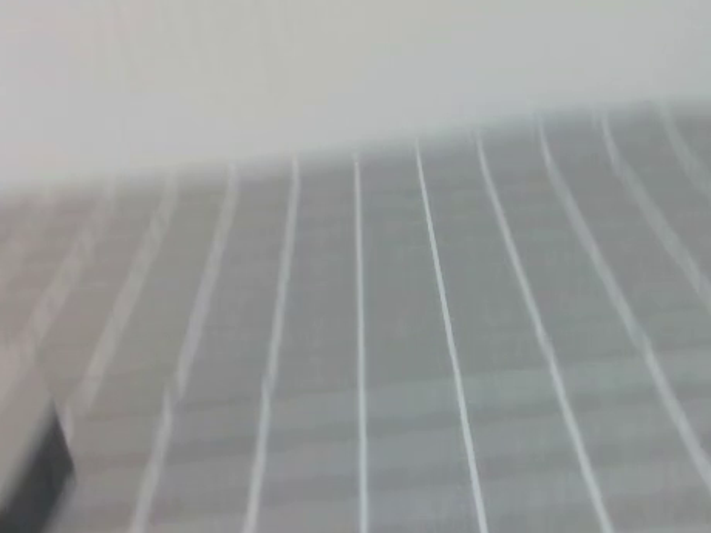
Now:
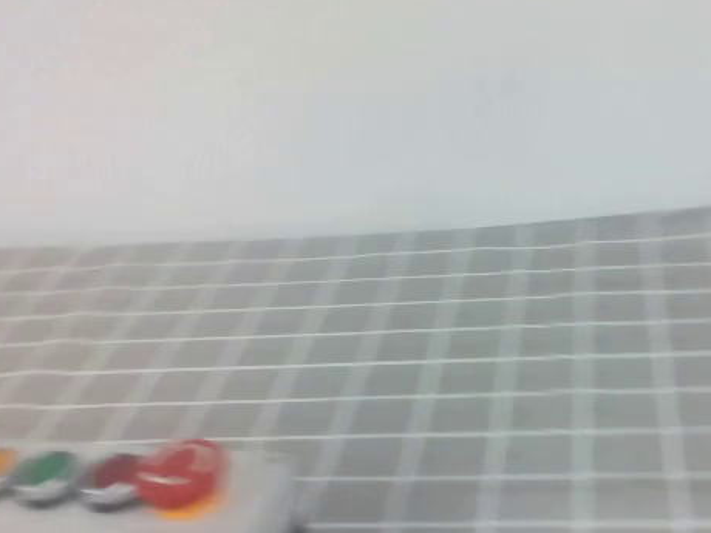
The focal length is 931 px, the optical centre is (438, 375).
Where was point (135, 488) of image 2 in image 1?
out of view
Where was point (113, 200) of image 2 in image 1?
out of view
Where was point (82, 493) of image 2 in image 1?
out of view
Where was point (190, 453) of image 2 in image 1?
out of view
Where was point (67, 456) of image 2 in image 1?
out of view
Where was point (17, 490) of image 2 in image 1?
out of view
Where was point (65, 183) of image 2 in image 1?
out of view
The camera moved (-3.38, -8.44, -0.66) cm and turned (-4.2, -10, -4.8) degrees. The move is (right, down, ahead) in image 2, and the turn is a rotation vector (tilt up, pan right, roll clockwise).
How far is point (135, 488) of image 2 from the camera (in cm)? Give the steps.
In image 1: out of view, so can't triangulate
Estimated depth ≈ 39.4 cm
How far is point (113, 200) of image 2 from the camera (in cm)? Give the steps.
In image 1: out of view, so can't triangulate
Estimated depth ≈ 70.9 cm
